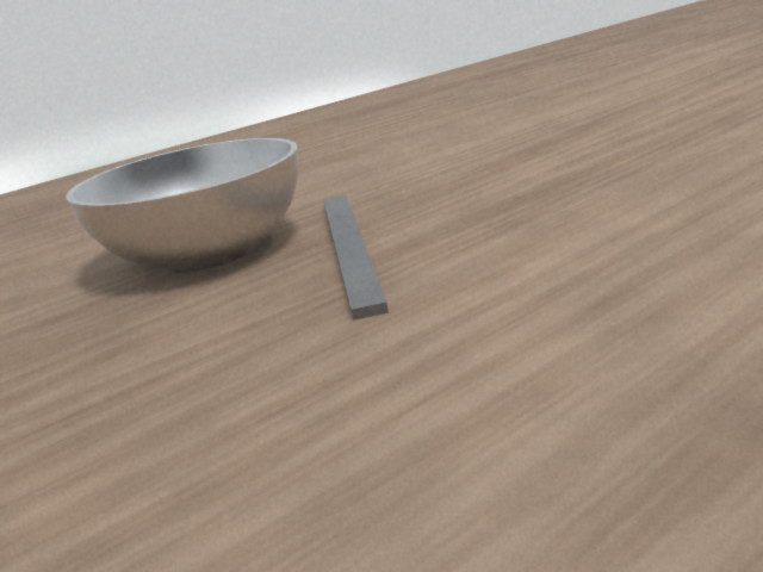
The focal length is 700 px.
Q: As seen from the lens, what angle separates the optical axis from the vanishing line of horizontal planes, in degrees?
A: 23 deg
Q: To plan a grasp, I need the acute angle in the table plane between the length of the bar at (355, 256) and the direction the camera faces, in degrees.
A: 4 deg
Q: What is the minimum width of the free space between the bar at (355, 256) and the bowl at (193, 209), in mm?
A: 22 mm
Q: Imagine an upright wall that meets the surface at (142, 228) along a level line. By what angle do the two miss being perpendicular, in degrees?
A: 72 deg
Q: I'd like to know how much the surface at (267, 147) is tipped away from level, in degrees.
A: 83 deg
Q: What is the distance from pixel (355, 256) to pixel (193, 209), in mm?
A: 74 mm
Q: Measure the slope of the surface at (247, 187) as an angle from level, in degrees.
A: 83 deg
